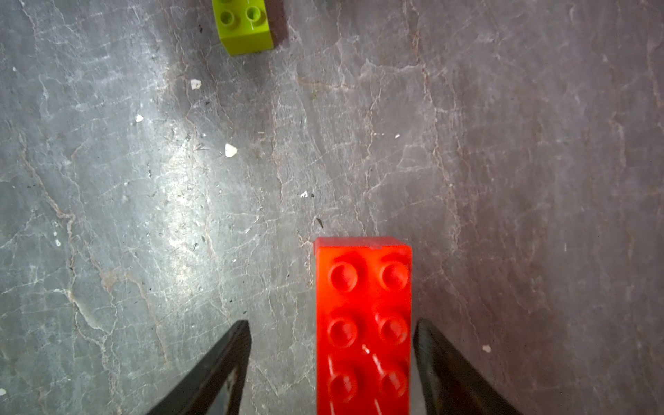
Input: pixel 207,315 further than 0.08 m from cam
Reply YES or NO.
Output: YES.
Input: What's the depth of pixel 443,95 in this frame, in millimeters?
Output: It's 176 mm away.
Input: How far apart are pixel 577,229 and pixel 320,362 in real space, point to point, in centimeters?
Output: Around 23 cm, point to point.
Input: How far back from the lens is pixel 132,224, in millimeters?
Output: Looks like 161 mm.
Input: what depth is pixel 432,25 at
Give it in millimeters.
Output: Close to 174 mm.
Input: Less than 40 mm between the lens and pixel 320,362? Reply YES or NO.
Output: NO.
